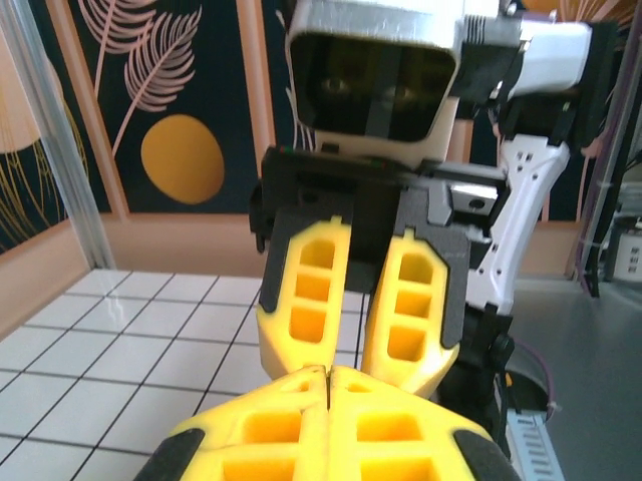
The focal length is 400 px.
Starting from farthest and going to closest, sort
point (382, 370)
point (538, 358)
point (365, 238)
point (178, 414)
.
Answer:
point (538, 358) → point (178, 414) → point (365, 238) → point (382, 370)

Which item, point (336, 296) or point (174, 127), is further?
point (174, 127)

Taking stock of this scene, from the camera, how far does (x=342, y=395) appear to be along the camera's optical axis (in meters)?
0.076

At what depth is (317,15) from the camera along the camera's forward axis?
0.094 m

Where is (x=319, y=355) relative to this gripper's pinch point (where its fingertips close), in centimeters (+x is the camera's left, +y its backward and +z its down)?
(0.1, -2.3, -0.1)

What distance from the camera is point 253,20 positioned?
658 millimetres

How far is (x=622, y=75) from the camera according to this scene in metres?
0.595

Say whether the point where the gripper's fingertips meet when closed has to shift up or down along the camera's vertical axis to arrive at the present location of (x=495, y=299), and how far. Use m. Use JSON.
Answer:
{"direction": "down", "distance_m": 0.027}

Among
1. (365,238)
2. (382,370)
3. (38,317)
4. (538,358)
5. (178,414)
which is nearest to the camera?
(382,370)

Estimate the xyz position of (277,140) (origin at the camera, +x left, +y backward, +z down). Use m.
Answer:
(0.079, -0.748, -0.192)

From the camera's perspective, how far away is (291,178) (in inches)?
5.88

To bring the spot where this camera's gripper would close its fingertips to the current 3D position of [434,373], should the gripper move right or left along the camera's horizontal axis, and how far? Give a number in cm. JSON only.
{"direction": "right", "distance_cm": 3.3}

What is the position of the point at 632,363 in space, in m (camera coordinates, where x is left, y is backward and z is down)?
(-0.439, -0.551, 0.169)

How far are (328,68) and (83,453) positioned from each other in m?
0.548

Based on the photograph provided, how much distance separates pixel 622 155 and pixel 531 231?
332mm

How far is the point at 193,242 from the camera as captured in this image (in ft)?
2.868

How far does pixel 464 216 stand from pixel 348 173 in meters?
0.054

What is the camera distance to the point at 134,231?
892 mm

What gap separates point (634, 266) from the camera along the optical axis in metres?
0.678

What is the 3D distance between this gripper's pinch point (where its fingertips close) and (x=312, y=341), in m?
0.036

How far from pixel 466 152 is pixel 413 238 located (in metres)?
0.614

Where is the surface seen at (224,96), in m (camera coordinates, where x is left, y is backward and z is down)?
(0.174, -0.725, -0.268)

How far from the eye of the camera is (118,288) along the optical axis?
0.798 m

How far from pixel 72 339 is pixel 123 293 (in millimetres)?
138

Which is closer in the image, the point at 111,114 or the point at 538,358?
the point at 538,358

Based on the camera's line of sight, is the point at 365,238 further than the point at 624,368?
No

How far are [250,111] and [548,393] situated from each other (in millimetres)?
649
